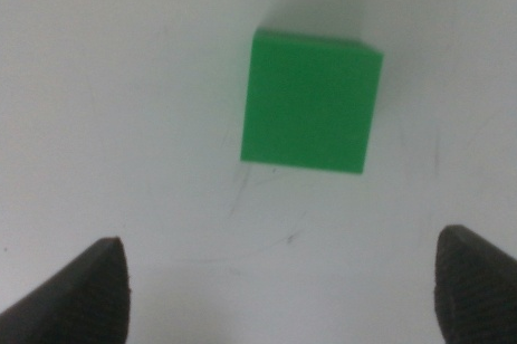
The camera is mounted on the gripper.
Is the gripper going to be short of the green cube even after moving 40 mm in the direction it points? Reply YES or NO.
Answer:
YES
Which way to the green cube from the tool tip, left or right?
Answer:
right
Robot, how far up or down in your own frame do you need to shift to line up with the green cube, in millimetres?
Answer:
up: 25 mm
